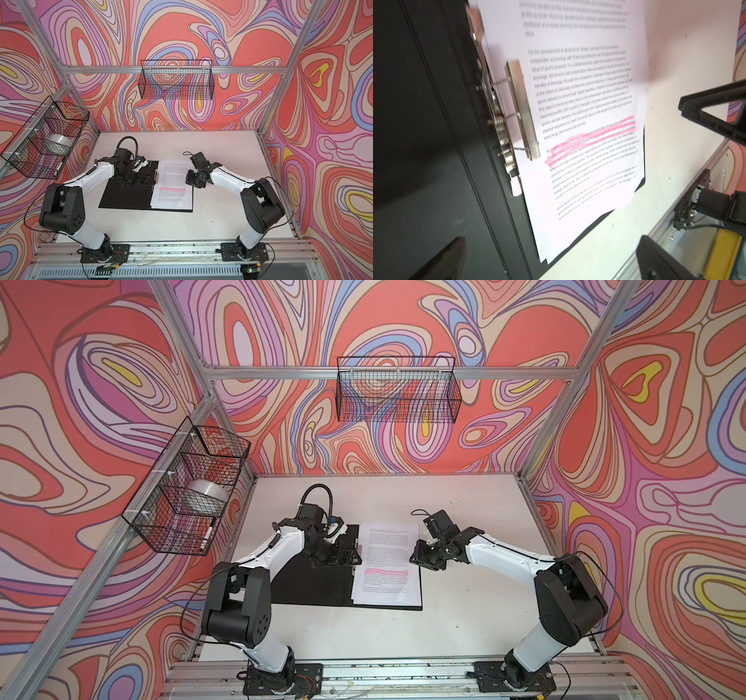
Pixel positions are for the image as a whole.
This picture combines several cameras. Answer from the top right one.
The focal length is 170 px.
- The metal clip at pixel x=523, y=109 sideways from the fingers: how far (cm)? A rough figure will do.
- Roughly 2cm left for the metal clip at pixel x=523, y=109.
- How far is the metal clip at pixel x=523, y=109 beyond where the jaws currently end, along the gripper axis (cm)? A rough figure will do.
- Roughly 6cm.
